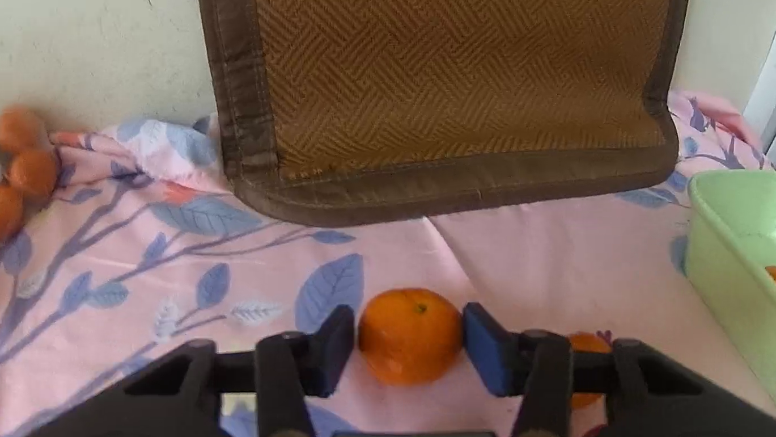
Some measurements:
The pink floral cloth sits 0.170 meters from the camera.
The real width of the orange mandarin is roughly 0.036 meters.
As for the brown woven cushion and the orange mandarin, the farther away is the brown woven cushion.
